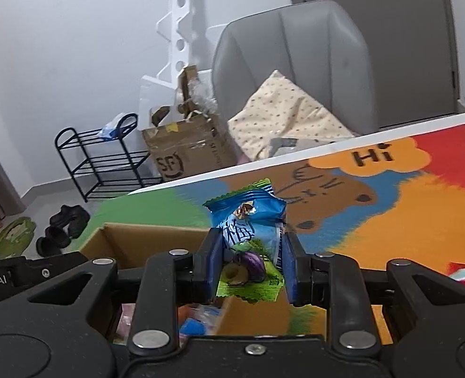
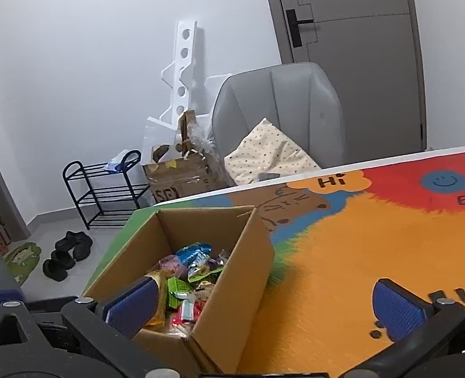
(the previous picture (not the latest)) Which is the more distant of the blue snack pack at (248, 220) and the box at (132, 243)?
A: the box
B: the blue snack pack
A
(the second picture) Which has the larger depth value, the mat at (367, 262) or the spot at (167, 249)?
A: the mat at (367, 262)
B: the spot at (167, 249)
B
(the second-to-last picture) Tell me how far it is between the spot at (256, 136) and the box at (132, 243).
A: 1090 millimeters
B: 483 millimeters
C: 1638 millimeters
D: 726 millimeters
D
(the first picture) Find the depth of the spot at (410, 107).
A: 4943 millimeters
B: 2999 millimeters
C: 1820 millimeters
C
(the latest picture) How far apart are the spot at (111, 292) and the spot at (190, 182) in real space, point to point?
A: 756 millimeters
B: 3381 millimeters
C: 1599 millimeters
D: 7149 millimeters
C
